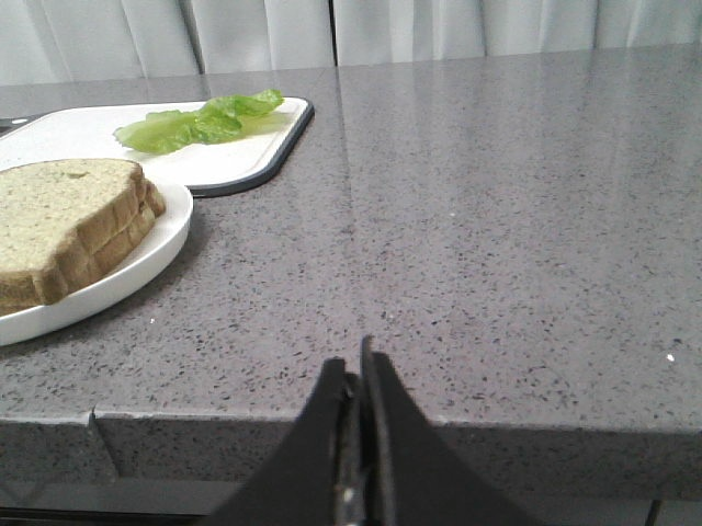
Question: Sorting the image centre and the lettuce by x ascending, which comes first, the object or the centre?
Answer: the object

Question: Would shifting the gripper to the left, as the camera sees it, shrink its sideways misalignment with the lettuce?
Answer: yes

